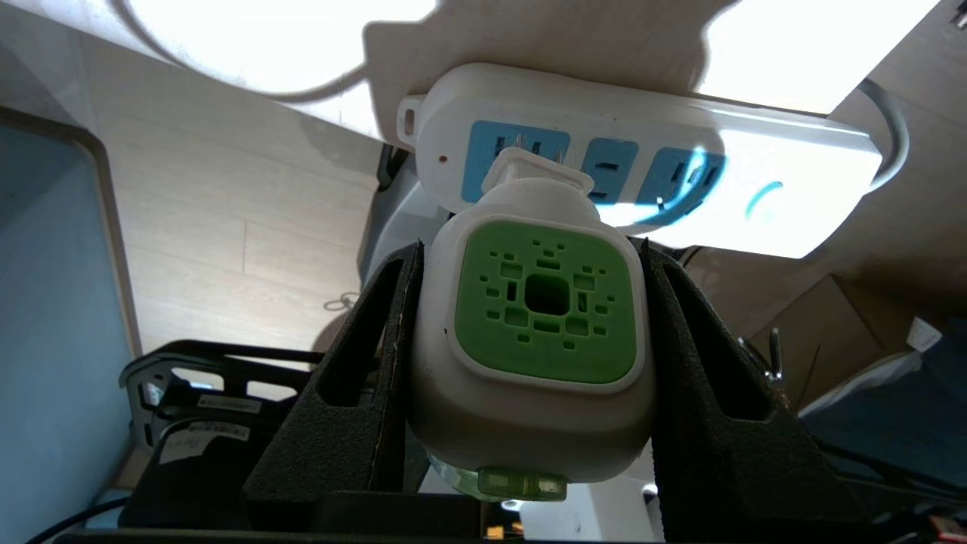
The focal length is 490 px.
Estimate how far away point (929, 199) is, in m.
1.029
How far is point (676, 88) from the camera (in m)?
0.206
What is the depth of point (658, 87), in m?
0.206
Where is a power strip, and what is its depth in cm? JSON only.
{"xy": [727, 176], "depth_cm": 19.6}
